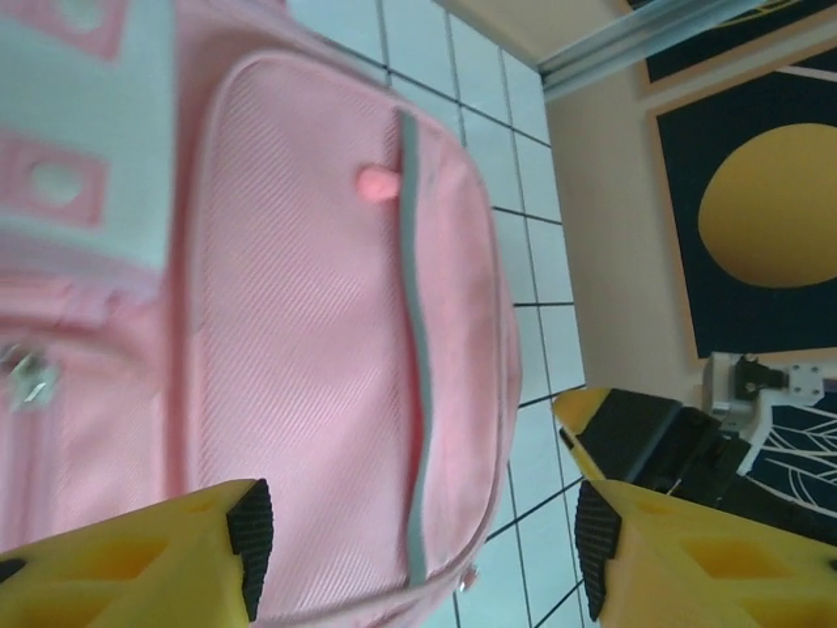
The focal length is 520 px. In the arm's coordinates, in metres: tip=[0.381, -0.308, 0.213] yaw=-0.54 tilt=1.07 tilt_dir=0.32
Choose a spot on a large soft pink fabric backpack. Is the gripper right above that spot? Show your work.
Large soft pink fabric backpack: pixel (321, 347)
Where the gripper would land: (162, 482)
Offset right in the picture ~ 0.052 m
Offset up in the picture ~ 0.051 m
Picture right, in the arm's axes = (cos(yaw), sin(yaw)) = (cos(-0.54), sin(-0.54)) = (0.858, -0.514)
Picture up, in the arm's axes = (-sin(yaw), cos(yaw)) = (0.514, 0.858)
Move = offset right * picture right + offset up * picture up = 0.052 * (0.858, -0.514) + 0.051 * (0.514, 0.858) = (0.071, 0.017) m
Target = tip + move = (0.381, -0.308) + (0.071, 0.017) = (0.452, -0.291) m
Length of the move = sqrt(0.071**2 + 0.017**2) = 0.073 m
Lined up (within 0.02 m)? 0.073 >= 0.02, so no
